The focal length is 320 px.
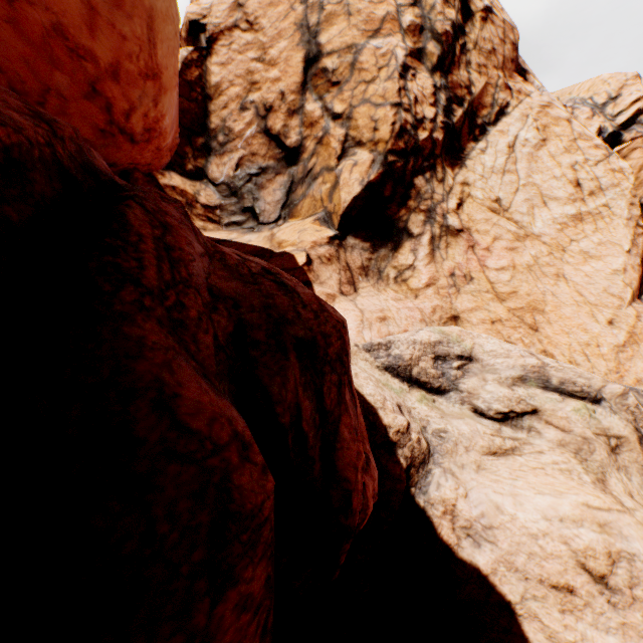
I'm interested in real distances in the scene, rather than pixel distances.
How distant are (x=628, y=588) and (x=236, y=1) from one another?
80.3 feet

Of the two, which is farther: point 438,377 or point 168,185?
point 168,185

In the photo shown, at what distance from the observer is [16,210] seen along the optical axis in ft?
5.95

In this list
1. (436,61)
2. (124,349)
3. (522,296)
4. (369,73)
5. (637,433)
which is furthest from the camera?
(436,61)

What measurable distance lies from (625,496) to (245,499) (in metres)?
6.58

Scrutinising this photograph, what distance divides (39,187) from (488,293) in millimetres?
13437

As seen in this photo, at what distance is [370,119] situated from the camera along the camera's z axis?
1360 centimetres

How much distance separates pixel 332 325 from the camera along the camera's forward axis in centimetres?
331

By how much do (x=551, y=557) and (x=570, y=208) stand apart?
1629 centimetres

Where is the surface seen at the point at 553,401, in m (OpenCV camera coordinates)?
(4.59, 1.58, 6.37)

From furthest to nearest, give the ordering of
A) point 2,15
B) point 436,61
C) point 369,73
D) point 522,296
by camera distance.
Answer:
point 436,61
point 369,73
point 522,296
point 2,15

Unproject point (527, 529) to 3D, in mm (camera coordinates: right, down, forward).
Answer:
(3279, 3311, 5105)

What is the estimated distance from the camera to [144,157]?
22.3ft

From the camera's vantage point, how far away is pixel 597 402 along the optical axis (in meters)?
6.31

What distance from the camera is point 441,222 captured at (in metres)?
13.7

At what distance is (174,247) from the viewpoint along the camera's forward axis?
266cm

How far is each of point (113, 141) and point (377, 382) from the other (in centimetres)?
699

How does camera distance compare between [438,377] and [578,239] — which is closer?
[438,377]

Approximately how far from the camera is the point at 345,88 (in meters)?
14.1

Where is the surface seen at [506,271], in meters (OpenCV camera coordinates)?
(7.66, -2.05, 13.28)

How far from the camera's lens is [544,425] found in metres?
6.29

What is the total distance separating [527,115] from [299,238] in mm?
14849
